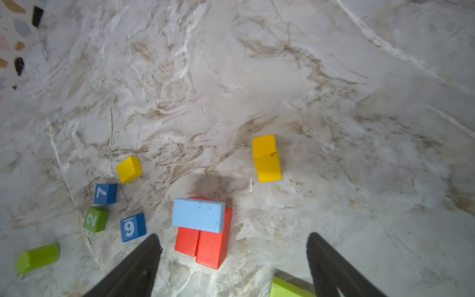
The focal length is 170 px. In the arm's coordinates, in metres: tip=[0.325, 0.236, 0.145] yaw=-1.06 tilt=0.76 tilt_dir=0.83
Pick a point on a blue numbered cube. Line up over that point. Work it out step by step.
Blue numbered cube: at (132, 225)
Where the gripper would land: (260, 213)
Error right in the picture ≈ -0.186 m
Error up in the picture ≈ -0.019 m
Picture right, in the arm's axes = (cos(yaw), sin(yaw)) = (cos(-1.06), sin(-1.06)) = (0.489, -0.872)
Picture up, in the arm's axes = (-sin(yaw), cos(yaw)) = (0.872, 0.489)
Move = error right × picture right + error up × picture up = -0.186 × (0.489, -0.872) + (-0.019) × (0.872, 0.489) = (-0.108, 0.153) m
Target = tip + move = (0.325, 0.236) + (-0.108, 0.153) = (0.217, 0.389) m
Distance to move = √((-0.108)² + 0.153²) = 0.187 m
Lined up to begin with (within 0.02 m)? 0.187 ≥ 0.02, so no
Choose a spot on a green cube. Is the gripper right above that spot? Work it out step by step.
Green cube: at (98, 213)
Where the gripper would land: (260, 213)
Error right in the picture ≈ -0.255 m
Error up in the picture ≈ -0.005 m
Picture right, in the arm's axes = (cos(yaw), sin(yaw)) = (cos(-1.06), sin(-1.06)) = (0.489, -0.872)
Picture up, in the arm's axes = (-sin(yaw), cos(yaw)) = (0.872, 0.489)
Move = error right × picture right + error up × picture up = -0.255 × (0.489, -0.872) + (-0.005) × (0.872, 0.489) = (-0.129, 0.220) m
Target = tip + move = (0.325, 0.236) + (-0.129, 0.220) = (0.196, 0.456) m
Distance to move = √((-0.129)² + 0.220²) = 0.255 m
Lined up (within 0.02 m)? 0.255 ≥ 0.02, so no
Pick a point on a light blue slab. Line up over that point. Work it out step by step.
Light blue slab: at (198, 214)
Where the gripper would land: (260, 213)
Error right in the picture ≈ -0.064 m
Error up in the picture ≈ 0.003 m
Picture right, in the arm's axes = (cos(yaw), sin(yaw)) = (cos(-1.06), sin(-1.06)) = (0.489, -0.872)
Picture up, in the arm's axes = (-sin(yaw), cos(yaw)) = (0.872, 0.489)
Move = error right × picture right + error up × picture up = -0.064 × (0.489, -0.872) + 0.003 × (0.872, 0.489) = (-0.029, 0.057) m
Target = tip + move = (0.325, 0.236) + (-0.029, 0.057) = (0.296, 0.293) m
Distance to move = √((-0.029)² + 0.057²) = 0.064 m
Lined up to begin with (within 0.02 m)? 0.064 ≥ 0.02, so no
